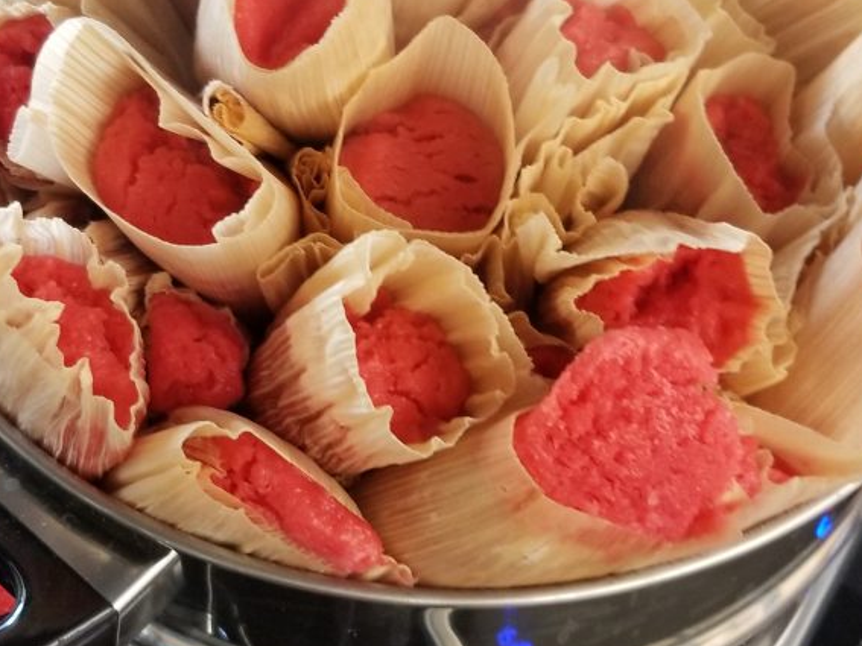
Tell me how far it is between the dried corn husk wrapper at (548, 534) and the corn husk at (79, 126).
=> About 17.2 cm apart.
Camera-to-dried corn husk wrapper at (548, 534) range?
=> 56.1 cm.
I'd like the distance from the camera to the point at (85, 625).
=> Somewhere near 56.0 cm.
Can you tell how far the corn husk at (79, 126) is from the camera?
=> 57.9 cm, roughly.
